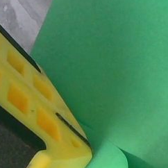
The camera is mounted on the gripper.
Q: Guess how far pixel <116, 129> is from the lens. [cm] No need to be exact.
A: It's about 10 cm away.
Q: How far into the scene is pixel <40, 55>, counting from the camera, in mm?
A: About 122 mm.
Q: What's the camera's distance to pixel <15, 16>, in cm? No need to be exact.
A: It's 13 cm away.
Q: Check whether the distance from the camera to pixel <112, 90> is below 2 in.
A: no
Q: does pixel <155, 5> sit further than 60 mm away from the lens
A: yes
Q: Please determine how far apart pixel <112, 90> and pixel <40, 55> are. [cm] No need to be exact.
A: Roughly 4 cm.
